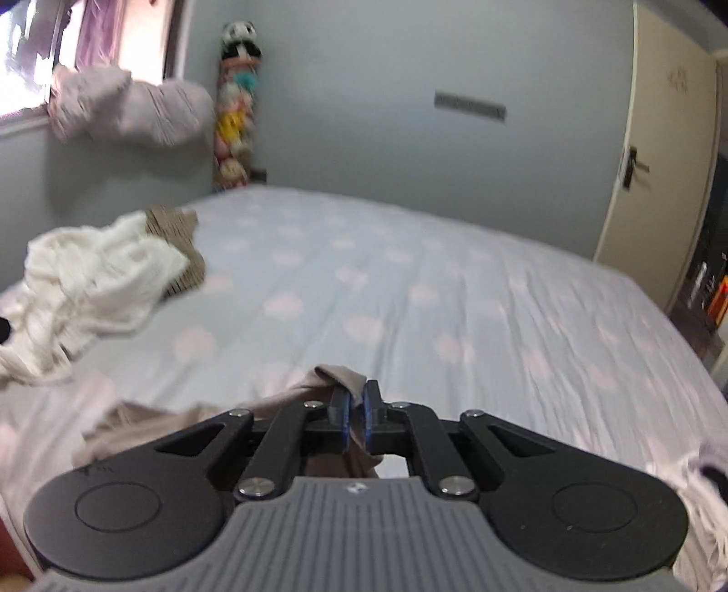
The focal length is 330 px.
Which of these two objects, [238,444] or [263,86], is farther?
[263,86]

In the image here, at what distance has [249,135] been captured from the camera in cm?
194.2

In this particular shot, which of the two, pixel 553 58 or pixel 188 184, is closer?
pixel 553 58

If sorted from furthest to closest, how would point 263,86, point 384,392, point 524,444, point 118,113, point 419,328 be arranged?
point 263,86, point 118,113, point 419,328, point 384,392, point 524,444

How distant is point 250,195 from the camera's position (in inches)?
48.44

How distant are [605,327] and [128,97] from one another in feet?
6.47

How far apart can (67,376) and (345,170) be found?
6.189 ft

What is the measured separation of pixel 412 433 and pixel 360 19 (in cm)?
225.6

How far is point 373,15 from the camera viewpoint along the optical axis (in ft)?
4.83

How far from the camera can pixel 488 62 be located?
1431 mm

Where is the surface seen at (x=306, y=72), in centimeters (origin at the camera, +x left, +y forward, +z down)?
(30.4, 173.4, -146.4)

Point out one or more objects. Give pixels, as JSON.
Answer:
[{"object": "beige garment", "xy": [339, 376]}]

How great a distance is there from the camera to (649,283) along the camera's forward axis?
150.2cm

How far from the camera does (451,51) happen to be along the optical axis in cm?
147.0

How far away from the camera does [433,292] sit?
69.7cm

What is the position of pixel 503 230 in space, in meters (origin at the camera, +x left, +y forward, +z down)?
(-0.838, 1.789, -0.452)

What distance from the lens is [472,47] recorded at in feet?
4.64

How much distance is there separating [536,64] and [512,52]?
0.491ft
